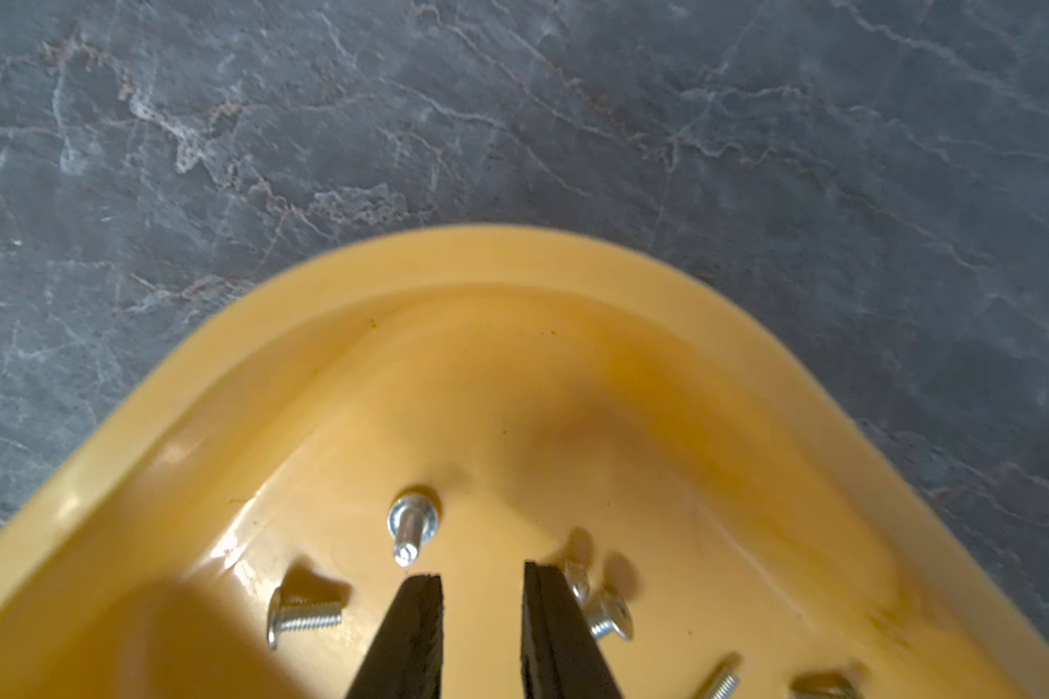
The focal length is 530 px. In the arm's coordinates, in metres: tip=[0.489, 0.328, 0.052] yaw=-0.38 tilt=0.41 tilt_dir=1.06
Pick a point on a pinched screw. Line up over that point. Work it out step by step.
Pinched screw: at (413, 515)
Where the gripper would land: (479, 539)
Gap right in the image ≈ -0.016 m
Gap up in the image ≈ 0.007 m
Image right, in the arm's axes = (cos(yaw), sin(yaw)) = (cos(-0.38), sin(-0.38)) = (0.929, -0.371)
Image up, in the arm's axes = (-sin(yaw), cos(yaw)) = (0.371, 0.929)
Move = gap right × image right + gap up × image up = -0.016 × (0.929, -0.371) + 0.007 × (0.371, 0.929) = (-0.012, 0.012) m
Target = tip + move = (0.489, 0.328) + (-0.012, 0.012) = (0.477, 0.340) m
Length of the move = √((-0.012)² + 0.012²) = 0.017 m
Lined up before the move (within 0.02 m)? 0.017 < 0.02, so yes
